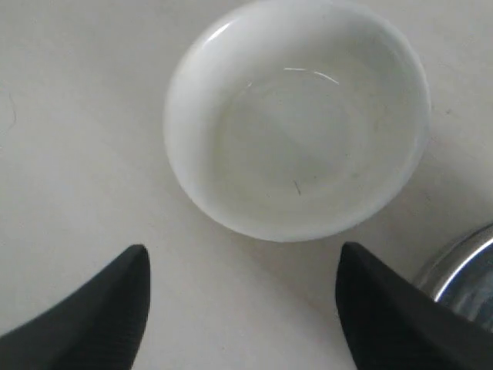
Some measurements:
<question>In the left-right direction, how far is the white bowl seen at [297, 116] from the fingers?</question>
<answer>0.035m right</answer>
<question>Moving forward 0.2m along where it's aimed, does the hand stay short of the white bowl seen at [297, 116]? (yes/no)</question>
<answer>no</answer>
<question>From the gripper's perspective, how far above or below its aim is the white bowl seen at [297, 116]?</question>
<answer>0.021m up</answer>
